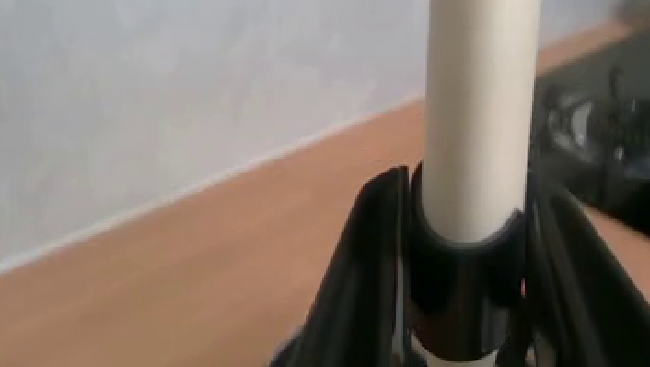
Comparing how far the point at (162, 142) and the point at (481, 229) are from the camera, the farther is the point at (162, 142).
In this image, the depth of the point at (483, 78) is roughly 8.6 cm.
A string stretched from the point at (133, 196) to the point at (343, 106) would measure 27.7 cm.
